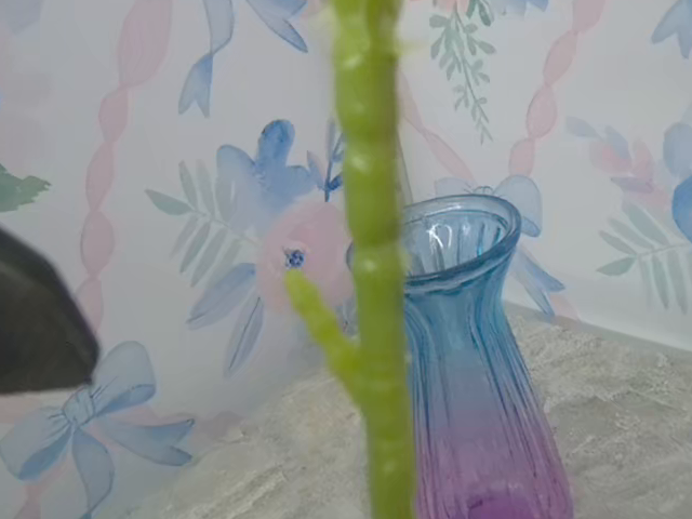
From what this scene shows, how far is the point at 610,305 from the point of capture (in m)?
0.696

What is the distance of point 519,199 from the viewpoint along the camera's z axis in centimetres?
73.5

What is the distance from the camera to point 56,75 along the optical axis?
62.2cm

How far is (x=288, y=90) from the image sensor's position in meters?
0.771

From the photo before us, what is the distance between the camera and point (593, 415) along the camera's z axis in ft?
1.917

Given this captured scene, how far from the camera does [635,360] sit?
2.077ft

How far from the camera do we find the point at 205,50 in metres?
0.706

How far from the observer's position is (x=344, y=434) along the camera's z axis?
2.164 feet

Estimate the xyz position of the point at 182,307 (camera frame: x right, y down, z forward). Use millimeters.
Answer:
(-158, 46, 734)

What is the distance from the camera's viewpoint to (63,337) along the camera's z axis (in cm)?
8.5

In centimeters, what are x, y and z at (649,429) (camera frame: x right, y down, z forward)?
(24.2, 12.7, 55.2)

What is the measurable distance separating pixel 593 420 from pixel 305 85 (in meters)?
0.434

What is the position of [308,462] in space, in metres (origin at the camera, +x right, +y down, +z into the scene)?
(-0.031, 0.167, 0.637)
